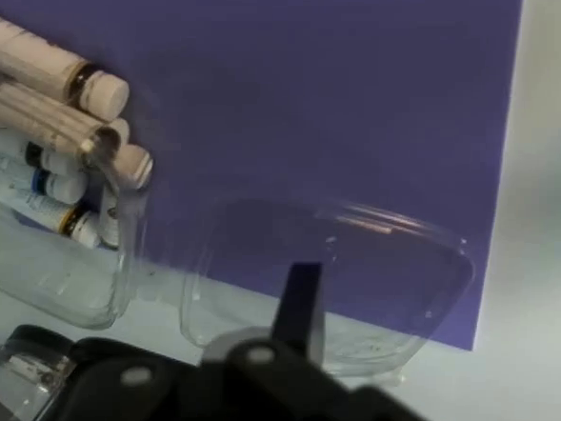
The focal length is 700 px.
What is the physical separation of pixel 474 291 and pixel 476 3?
0.574 ft

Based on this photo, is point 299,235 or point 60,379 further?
point 60,379

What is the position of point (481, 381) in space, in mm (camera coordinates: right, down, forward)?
(129, 111, 437)

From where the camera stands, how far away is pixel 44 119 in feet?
1.162

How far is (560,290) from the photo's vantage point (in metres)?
0.348

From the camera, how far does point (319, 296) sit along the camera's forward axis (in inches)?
5.78

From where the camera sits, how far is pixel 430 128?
311mm

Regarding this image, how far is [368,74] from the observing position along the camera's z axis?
304mm

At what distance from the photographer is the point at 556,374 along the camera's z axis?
0.400 metres

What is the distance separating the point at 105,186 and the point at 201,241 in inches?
2.75

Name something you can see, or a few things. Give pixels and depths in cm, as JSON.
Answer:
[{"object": "purple mat", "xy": [304, 58], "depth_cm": 31.4}]

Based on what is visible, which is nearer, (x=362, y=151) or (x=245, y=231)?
(x=362, y=151)

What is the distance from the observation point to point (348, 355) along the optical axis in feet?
1.567

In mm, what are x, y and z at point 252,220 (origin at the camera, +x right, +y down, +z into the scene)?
(-15, 6, 413)

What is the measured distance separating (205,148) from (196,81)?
4.4 cm

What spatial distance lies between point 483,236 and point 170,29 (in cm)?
18.1

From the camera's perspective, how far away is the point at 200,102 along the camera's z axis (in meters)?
0.362

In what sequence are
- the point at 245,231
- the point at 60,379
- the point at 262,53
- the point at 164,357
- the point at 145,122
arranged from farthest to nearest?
the point at 60,379, the point at 164,357, the point at 245,231, the point at 145,122, the point at 262,53
